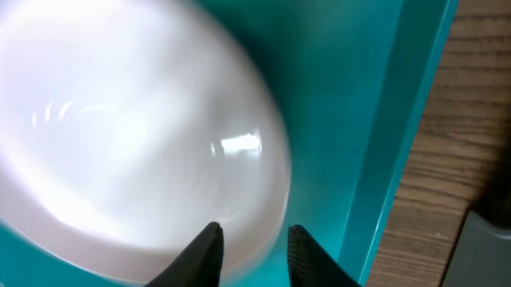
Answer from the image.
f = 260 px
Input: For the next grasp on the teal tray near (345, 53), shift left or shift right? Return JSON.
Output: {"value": "right"}
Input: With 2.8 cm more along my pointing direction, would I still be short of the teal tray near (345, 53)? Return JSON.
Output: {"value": true}
